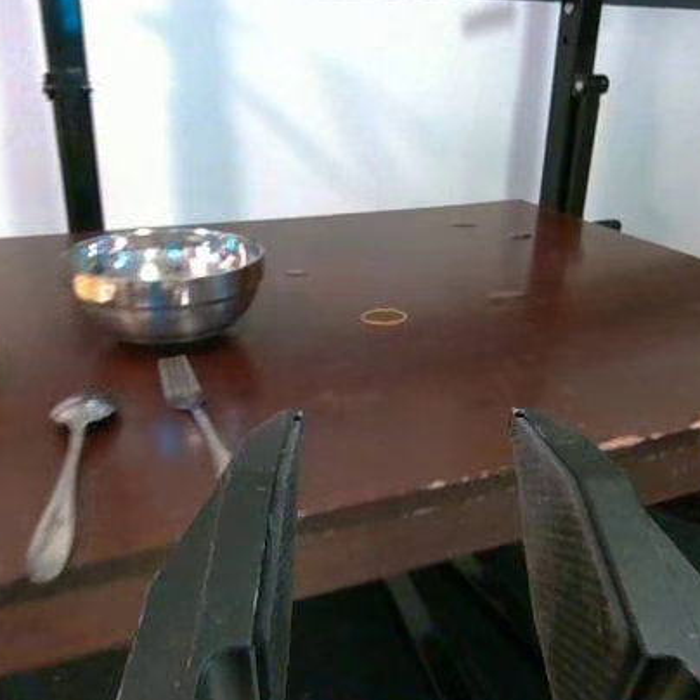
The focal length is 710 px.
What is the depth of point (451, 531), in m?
0.396
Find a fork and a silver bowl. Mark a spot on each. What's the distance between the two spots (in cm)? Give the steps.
Fork: at (181, 385), depth ≈ 46.6 cm
Silver bowl: at (149, 283), depth ≈ 50.3 cm
Gap across the image ≈ 7.7 cm
Depth gap = 50.3 - 46.6 = 3.7 cm
Straight-line distance = √(gap across the image² + depth gap²) = √(7.7² + 3.7²) = 8.5 cm
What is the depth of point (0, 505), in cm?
35.5
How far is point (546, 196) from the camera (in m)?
1.231
